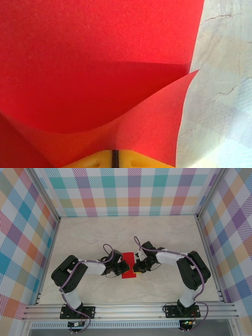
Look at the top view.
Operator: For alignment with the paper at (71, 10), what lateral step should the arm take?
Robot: Left by 0.012 meters
